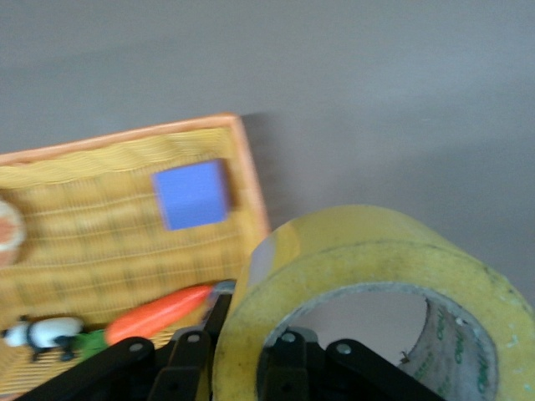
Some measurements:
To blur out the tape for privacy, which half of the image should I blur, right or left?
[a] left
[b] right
[b]
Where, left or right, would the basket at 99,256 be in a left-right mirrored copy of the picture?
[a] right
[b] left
[a]
